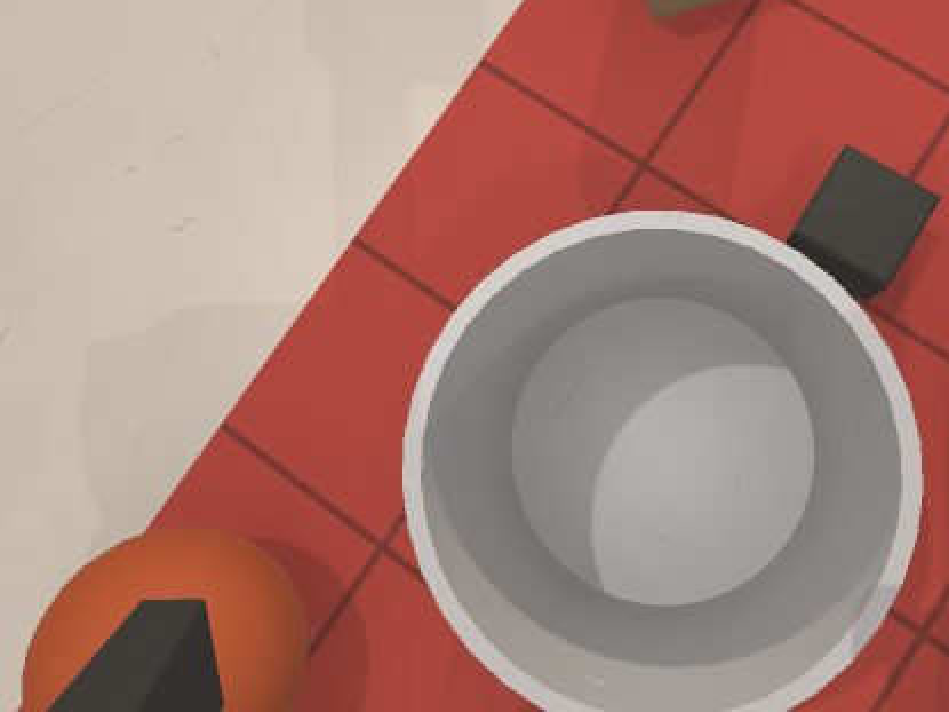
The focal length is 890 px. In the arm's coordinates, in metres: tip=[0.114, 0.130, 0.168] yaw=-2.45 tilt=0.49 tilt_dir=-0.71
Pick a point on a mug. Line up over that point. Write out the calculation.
Mug: pixel (662, 470)
Going straight down, the gripper lands at: (633, 526)
Error right in the picture ≈ 0.007 m
Error up in the picture ≈ 0.013 m
Picture right, in the arm's axes = (cos(yaw), sin(yaw)) = (cos(-2.45), sin(-2.45)) = (-0.770, -0.638)
Picture up, in the arm's axes = (-sin(yaw), cos(yaw)) = (0.638, -0.770)
Move = error right * picture right + error up * picture up = 0.007 * (-0.770, -0.638) + 0.013 * (0.638, -0.770) = (0.003, -0.014) m
Goal = tip + move = (0.114, 0.130) + (0.003, -0.014) = (0.117, 0.116) m
Length of the move = sqrt(0.003^2 + (-0.014)^2) = 0.014 m
Lined up to begin with (within 0.02 m)? 0.014 < 0.02, so yes
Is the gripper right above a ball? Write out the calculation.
Ball: pixel (179, 568)
Going straight down, the gripper lands at: (633, 526)
Error right in the picture ≈ -0.092 m
Error up in the picture ≈ -0.003 m
Picture right, in the arm's axes = (cos(yaw), sin(yaw)) = (cos(-2.45), sin(-2.45)) = (-0.770, -0.638)
Picture up, in the arm's axes = (-sin(yaw), cos(yaw)) = (0.638, -0.770)
Move = error right * picture right + error up * picture up = -0.092 * (-0.770, -0.638) + (-0.003) * (0.638, -0.770) = (0.069, 0.061) m
Goal = tip + move = (0.114, 0.130) + (0.069, 0.061) = (0.183, 0.191) m
Length of the move = sqrt(0.069^2 + 0.061^2) = 0.092 m
Lined up (within 0.02 m)? 0.092 >= 0.02, so no
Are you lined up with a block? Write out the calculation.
Block: pixel (863, 223)
Going straight down, the gripper lands at: (633, 526)
Error right in the picture ≈ 0.055 m
Error up in the picture ≈ 0.068 m
Picture right, in the arm's axes = (cos(yaw), sin(yaw)) = (cos(-2.45), sin(-2.45)) = (-0.770, -0.638)
Picture up, in the arm's axes = (-sin(yaw), cos(yaw)) = (0.638, -0.770)
Move = error right * picture right + error up * picture up = 0.055 * (-0.770, -0.638) + 0.068 * (0.638, -0.770) = (0.001, -0.087) m
Goal = tip + move = (0.114, 0.130) + (0.001, -0.087) = (0.115, 0.043) m
Length of the move = sqrt(0.001^2 + (-0.087)^2) = 0.087 m
Lined up (within 0.02 m)? 0.087 >= 0.02, so no
